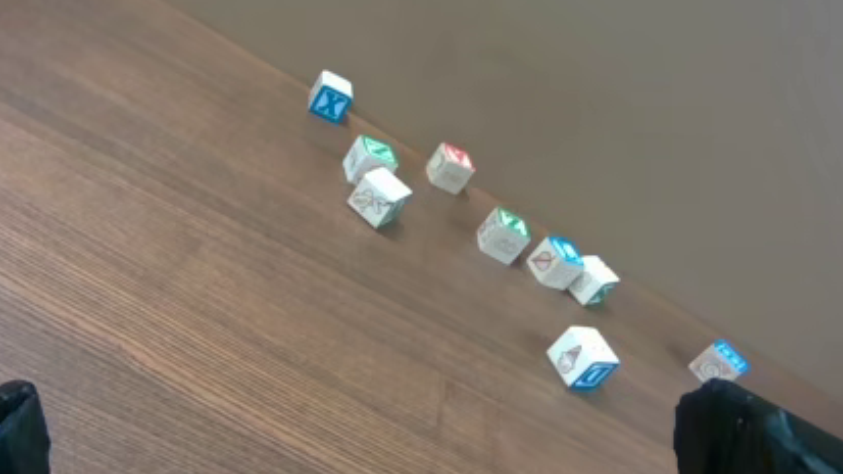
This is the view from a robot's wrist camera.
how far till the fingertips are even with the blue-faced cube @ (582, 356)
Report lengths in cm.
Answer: 27.8 centimetres.
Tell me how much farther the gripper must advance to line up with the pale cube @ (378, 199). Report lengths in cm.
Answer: 35.1 centimetres.
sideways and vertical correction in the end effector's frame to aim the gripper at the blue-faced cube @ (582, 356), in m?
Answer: Right: 0.141 metres, down: 0.230 metres.
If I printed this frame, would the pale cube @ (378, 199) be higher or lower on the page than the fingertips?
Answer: Higher.
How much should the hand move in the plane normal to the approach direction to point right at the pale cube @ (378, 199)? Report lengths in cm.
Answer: Right: 0.3 centimetres, down: 14.9 centimetres.
